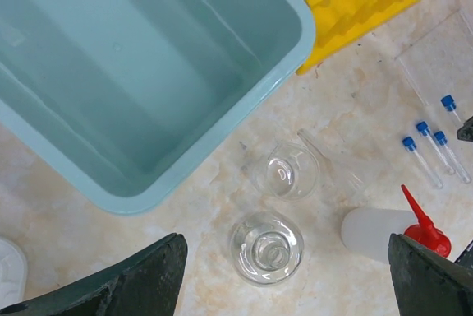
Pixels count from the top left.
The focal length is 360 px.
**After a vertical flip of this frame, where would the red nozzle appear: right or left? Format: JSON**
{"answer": "right"}

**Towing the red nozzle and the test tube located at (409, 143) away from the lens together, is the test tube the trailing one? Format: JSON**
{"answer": "no"}

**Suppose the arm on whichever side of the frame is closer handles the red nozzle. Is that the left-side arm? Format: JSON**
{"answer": "no"}

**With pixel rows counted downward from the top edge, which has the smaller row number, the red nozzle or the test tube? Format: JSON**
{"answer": "the test tube"}

